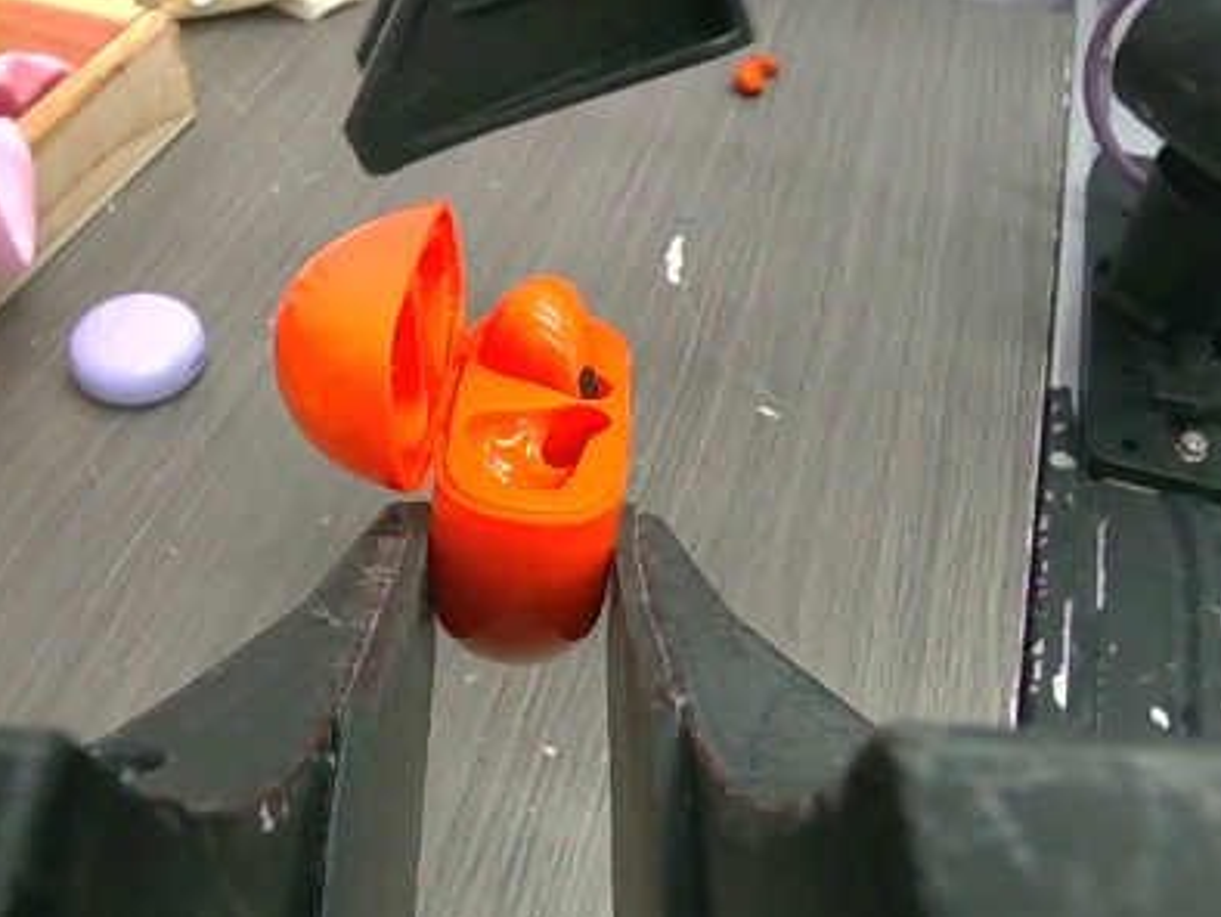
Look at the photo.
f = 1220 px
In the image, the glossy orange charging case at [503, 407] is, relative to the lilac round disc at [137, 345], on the right.
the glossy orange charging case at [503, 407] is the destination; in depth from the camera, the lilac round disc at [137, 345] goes closer
